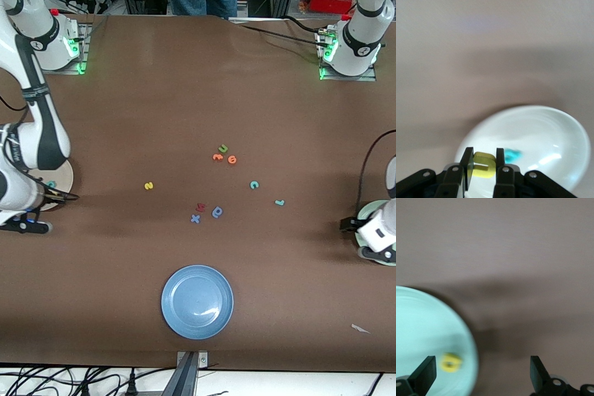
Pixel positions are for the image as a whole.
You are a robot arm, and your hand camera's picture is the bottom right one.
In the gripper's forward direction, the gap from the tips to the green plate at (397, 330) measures 5.5 cm.
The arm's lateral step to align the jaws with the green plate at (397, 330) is 12.2 cm to the left.
